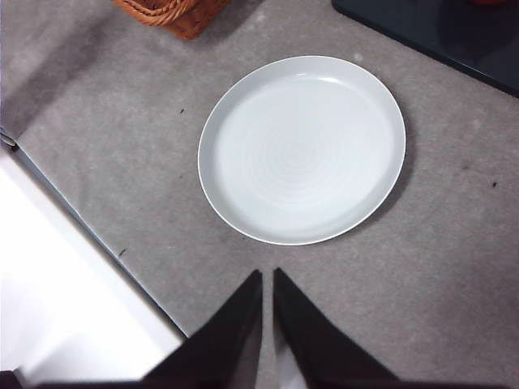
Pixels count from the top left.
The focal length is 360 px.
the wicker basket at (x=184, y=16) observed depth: 15 in.
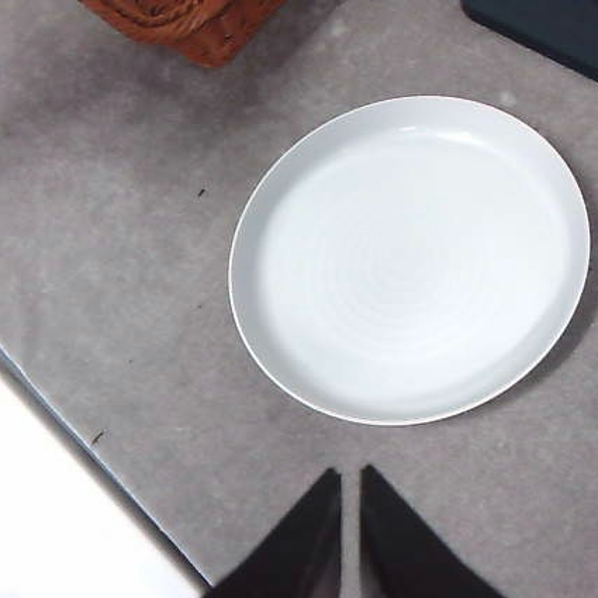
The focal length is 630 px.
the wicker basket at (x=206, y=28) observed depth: 15 in.
